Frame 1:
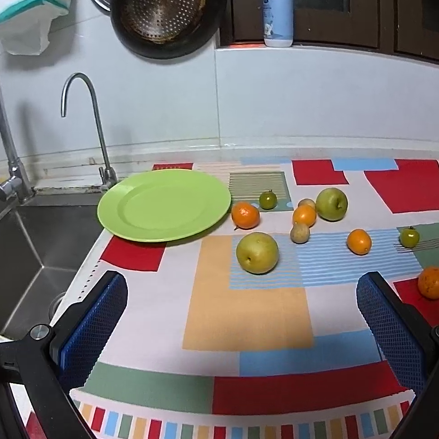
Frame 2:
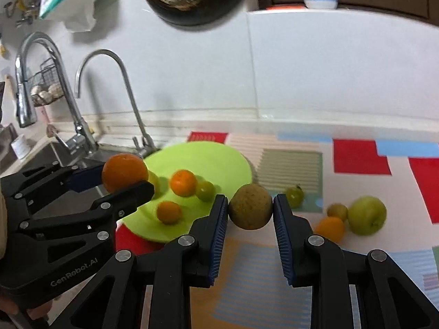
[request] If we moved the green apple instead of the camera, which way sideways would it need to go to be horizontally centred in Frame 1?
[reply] left
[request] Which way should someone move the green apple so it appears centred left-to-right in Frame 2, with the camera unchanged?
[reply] left
